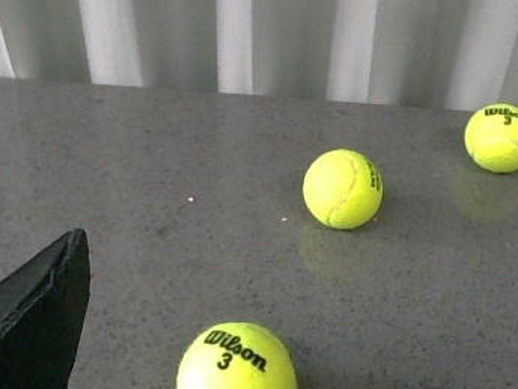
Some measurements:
How far to the side of the end effector does the yellow ball at (237, 376) lie in millimetres?
29 mm to the left
if the hand moves 200 mm straight ahead, does it still fall short of the yellow ball at (237, 376)
no
From the hand camera, give the yellow ball at (237, 376)'s vertical offset from the gripper centerline. Measure in millimetres.
206 mm down
